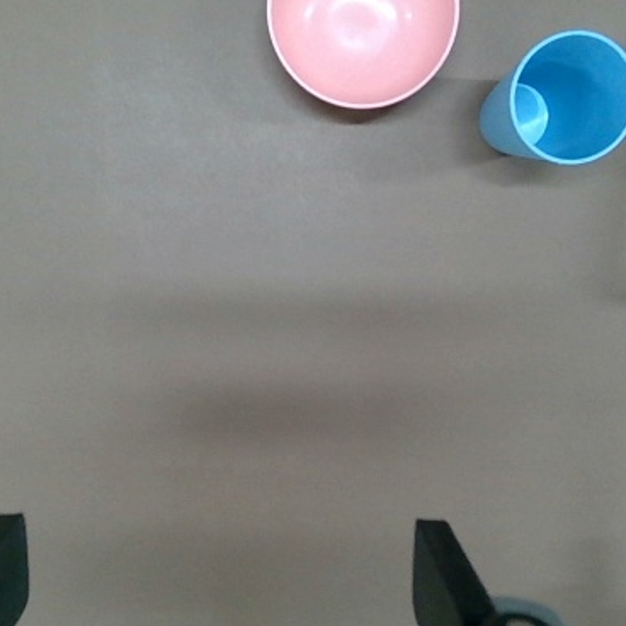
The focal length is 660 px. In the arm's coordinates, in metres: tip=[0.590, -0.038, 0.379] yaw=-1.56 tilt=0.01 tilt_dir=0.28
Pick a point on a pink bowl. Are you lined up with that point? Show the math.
Pink bowl: pixel (361, 5)
Where the gripper would land: (252, 314)
Error right in the image ≈ 0.086 m
Error up in the image ≈ 0.240 m
Image right, in the arm's axes = (cos(yaw), sin(yaw)) = (cos(-1.56), sin(-1.56)) = (0.011, -1.000)
Image up, in the arm's axes = (-sin(yaw), cos(yaw)) = (1.000, 0.011)
Move = error right * image right + error up * image up = 0.086 * (0.011, -1.000) + 0.240 * (1.000, 0.011) = (0.241, -0.083) m
Target = tip + move = (0.590, -0.038) + (0.241, -0.083) = (0.831, -0.121) m
Distance to move = sqrt(0.241^2 + (-0.083)^2) = 0.255 m
Lined up (within 0.02 m)? 0.255 >= 0.02, so no
